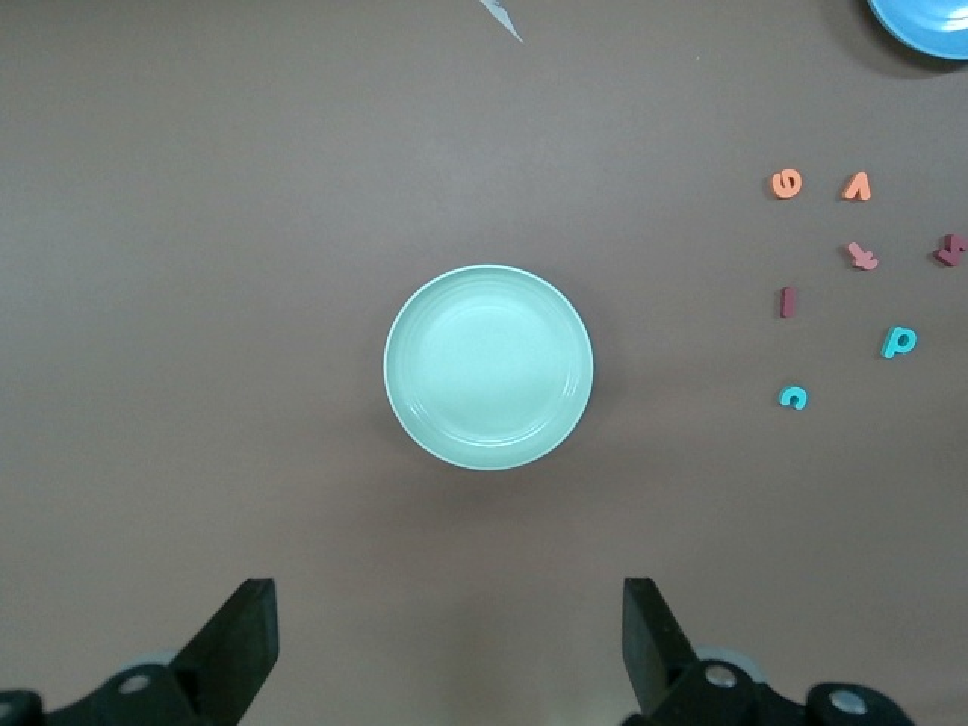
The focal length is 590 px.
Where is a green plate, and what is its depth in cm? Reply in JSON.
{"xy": [489, 366], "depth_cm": 57.0}
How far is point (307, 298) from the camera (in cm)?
56.7
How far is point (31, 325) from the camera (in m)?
0.577
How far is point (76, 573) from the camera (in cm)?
62.4
